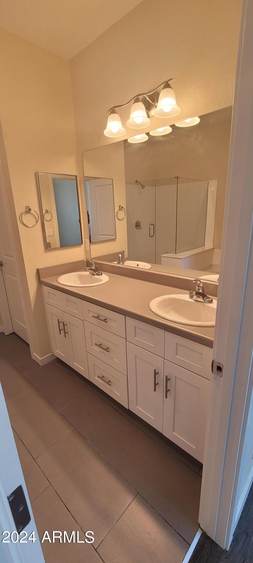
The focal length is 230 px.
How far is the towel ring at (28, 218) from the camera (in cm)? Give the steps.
Edge pixels: (21, 212), (37, 224)
True size ≈ 16.4 cm
Apparent size = sqrt((37 - 21)^2 + (224 - 212)^2) = 20 px
Distance = focal length * true size / apparent size = 230 * 16.4 / 20 = 188.6 cm
